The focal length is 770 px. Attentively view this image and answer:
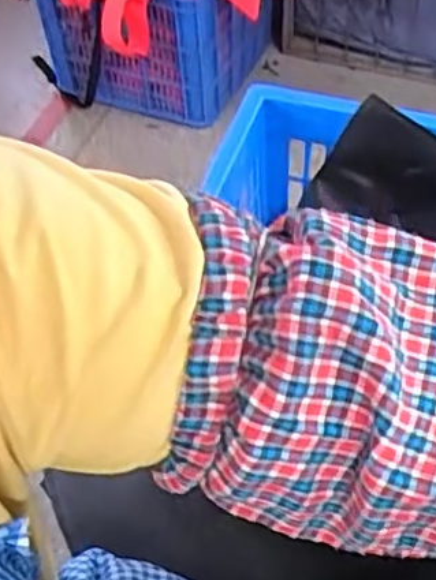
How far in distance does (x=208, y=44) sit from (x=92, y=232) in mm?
1624

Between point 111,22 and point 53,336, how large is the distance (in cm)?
162.4

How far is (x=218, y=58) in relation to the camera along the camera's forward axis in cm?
179.0

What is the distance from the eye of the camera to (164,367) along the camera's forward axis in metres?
0.220

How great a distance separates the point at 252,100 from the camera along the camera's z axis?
3.627 ft

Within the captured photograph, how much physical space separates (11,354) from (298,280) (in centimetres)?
8.0

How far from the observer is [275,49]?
6.759 feet

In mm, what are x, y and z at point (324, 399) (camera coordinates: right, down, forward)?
(32, 33, 225)

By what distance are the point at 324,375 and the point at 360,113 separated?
86.2cm

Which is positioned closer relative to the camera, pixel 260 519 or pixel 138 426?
pixel 138 426

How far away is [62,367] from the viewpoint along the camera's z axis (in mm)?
212

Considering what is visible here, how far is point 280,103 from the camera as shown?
1083 mm

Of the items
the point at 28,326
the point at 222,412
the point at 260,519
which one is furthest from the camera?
the point at 260,519

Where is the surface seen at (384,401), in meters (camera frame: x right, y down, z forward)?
(0.048, 0.033, 0.218)

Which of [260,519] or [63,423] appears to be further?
[260,519]

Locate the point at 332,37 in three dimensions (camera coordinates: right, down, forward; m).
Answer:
(0.298, -0.637, 2.027)

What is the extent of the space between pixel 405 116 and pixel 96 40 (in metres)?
0.943

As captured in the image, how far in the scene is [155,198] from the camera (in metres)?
0.238

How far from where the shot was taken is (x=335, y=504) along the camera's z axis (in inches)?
9.84

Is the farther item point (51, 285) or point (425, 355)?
point (425, 355)

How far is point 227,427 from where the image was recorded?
232mm

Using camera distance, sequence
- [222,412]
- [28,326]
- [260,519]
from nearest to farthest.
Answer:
[28,326], [222,412], [260,519]

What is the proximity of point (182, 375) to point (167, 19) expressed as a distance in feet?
5.242
